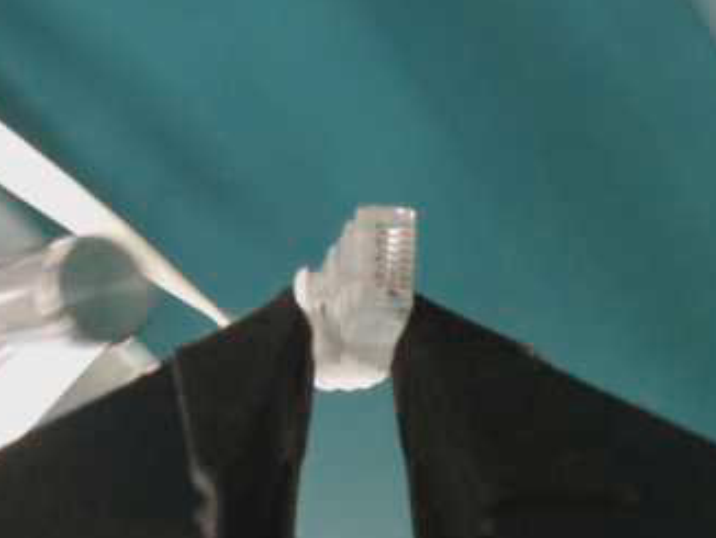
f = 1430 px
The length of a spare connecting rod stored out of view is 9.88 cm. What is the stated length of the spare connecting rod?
9.88 cm

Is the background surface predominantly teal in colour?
Yes, it is teal.

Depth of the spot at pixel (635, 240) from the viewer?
28.6 cm

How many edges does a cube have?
Twelve edges

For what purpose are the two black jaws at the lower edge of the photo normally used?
They are normally used for gripping and holding objects.

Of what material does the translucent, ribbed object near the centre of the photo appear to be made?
It appears to be made of clear plastic.

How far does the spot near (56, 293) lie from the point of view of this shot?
14.7 cm

